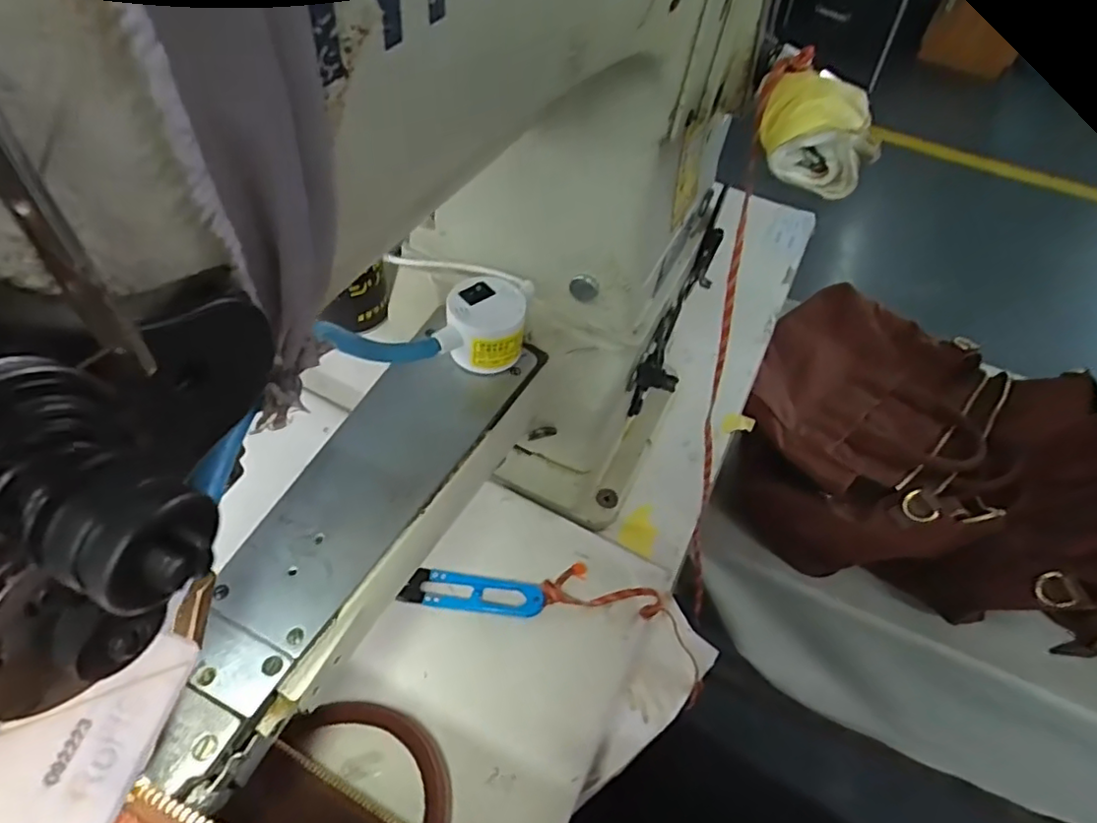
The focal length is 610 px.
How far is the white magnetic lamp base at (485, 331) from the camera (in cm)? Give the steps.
Edges: (482, 276), (482, 375)
Physical size ~ 4.7 cm
Size in the image = 375 - 276 = 99 px
Depth = focal length * physical size / size in the image = 610 * 4.7 / 99 = 29.0 cm
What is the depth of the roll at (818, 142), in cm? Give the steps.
Edges: (818, 71), (818, 196)
Physical size ~ 4.6 cm
Size in the image = 196 - 71 = 125 px
Depth = focal length * physical size / size in the image = 610 * 4.6 / 125 = 22.4 cm
